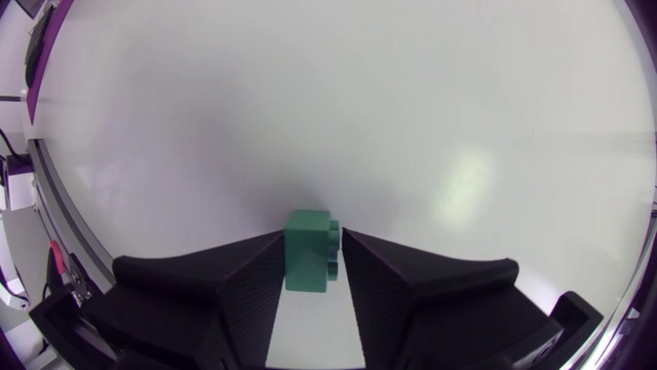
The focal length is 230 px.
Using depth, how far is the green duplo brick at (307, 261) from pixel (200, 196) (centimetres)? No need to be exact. The Euclidean distance from the green duplo brick at (307, 261) to pixel (200, 196) measures 8 cm.
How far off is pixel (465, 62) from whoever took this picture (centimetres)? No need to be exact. Pixel (465, 62) is at a depth of 11 cm.
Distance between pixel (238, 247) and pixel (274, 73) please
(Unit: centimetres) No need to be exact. The straight-line distance between pixel (238, 247) and pixel (274, 73) is 9 cm.
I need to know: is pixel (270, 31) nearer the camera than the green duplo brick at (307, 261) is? No.
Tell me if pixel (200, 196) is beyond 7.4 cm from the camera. Yes.
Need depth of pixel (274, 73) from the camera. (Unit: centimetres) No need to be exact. Seen from the camera, pixel (274, 73) lies at a depth of 12 cm.
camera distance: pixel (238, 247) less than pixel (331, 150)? Yes.
